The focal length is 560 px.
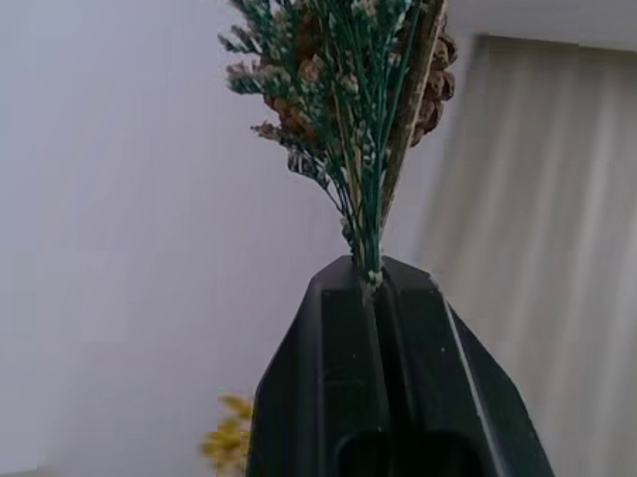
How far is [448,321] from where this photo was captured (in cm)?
7.4

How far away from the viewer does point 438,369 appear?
67 mm

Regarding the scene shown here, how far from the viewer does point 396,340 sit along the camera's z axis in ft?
0.233

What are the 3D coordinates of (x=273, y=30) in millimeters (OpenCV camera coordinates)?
(-8, -37, 98)

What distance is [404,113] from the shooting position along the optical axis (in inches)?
3.78

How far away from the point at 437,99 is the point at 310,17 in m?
0.029

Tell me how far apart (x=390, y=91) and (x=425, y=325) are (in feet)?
0.140

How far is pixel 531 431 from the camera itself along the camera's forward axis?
0.222ft

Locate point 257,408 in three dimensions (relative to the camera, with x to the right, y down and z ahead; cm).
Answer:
(-0.7, 2.1, 6.8)

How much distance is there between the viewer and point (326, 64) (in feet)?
0.309

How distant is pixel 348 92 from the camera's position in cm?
9.4

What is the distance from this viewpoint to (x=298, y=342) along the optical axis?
0.232 ft

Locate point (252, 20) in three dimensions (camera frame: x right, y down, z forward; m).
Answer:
(-0.012, -0.041, 0.104)

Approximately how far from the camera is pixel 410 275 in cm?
8.8

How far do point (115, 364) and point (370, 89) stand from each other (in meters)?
0.856

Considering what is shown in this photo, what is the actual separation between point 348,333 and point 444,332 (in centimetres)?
1.3
